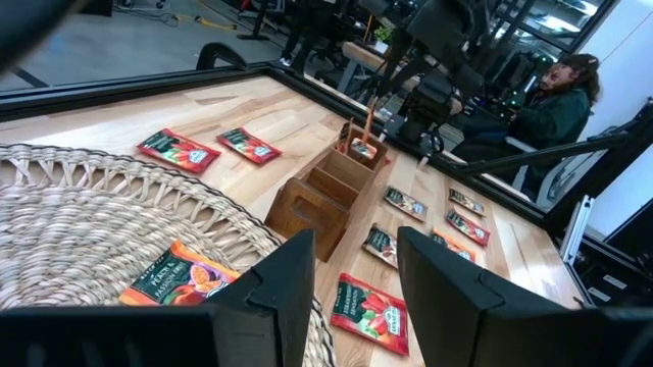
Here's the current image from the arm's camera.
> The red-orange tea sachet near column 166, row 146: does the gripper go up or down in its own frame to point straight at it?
The gripper should go down.
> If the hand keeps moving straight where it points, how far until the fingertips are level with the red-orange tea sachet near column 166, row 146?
About 10.9 in.
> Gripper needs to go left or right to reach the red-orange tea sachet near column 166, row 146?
I'm going with left.
